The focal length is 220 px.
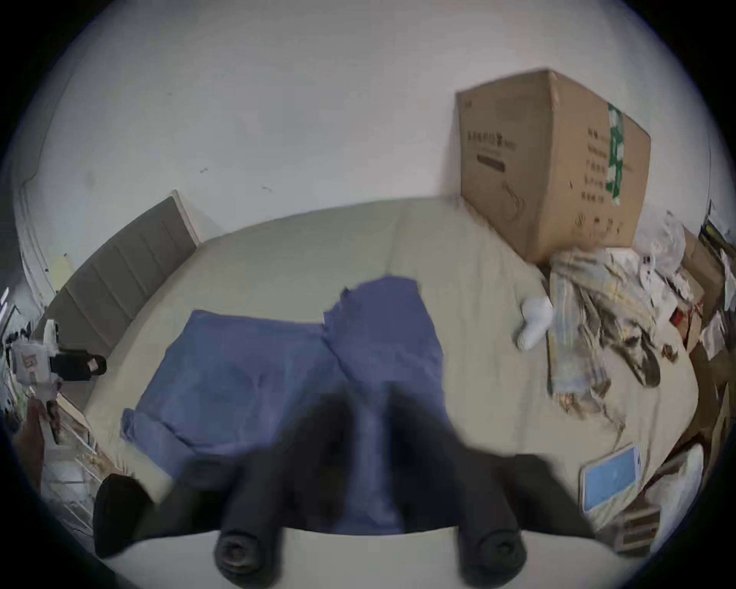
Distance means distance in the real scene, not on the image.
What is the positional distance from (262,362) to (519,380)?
441 millimetres

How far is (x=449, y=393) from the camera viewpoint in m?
0.28

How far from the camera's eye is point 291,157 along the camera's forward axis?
0.82 meters

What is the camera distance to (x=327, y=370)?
0.33 metres

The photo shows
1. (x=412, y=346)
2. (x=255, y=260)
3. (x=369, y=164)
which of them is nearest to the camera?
(x=412, y=346)

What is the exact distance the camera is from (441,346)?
1.114 ft

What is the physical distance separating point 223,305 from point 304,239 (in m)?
0.36

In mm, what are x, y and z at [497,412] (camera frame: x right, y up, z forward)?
(182, -164, 241)

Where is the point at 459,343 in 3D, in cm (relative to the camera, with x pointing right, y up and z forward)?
(15.4, -8.1, 34.0)

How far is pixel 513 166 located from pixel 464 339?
1.643 feet

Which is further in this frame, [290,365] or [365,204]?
[365,204]

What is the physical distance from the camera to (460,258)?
51.9 cm

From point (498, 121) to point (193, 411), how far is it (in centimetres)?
103.7

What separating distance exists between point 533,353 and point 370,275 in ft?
1.25

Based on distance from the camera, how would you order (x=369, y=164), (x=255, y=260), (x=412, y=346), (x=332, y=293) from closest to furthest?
(x=412, y=346) < (x=332, y=293) < (x=255, y=260) < (x=369, y=164)

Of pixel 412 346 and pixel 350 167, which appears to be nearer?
pixel 412 346

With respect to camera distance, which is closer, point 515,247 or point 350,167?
point 515,247

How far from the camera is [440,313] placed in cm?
39.4

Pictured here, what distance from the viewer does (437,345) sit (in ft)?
1.12

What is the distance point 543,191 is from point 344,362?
562 millimetres

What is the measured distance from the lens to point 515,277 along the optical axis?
43.9 centimetres

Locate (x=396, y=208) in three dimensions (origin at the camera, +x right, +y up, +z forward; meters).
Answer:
(0.115, 0.353, 0.839)

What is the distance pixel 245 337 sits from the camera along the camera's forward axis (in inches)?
16.28
